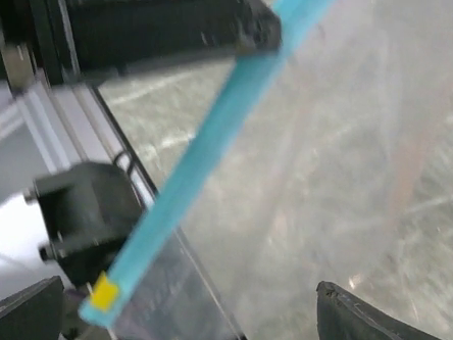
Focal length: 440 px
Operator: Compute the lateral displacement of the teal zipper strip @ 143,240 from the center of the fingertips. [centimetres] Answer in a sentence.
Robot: The lateral offset of the teal zipper strip @ 143,240 from the gripper fingertips is 2.2 centimetres to the left.
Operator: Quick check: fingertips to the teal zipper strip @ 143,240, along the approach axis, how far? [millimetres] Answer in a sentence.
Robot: Along where the gripper points, the separation between its tips and the teal zipper strip @ 143,240 is 44 millimetres.
